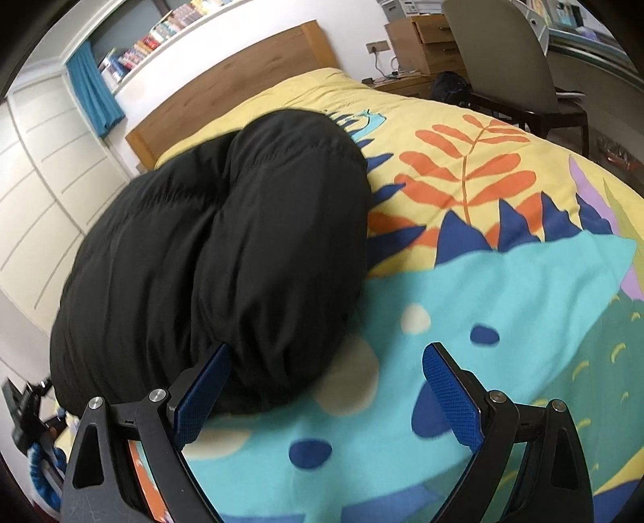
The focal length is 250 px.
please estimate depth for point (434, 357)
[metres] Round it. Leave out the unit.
0.10
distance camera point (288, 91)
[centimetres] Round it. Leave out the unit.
106
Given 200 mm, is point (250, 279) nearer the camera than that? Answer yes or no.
yes
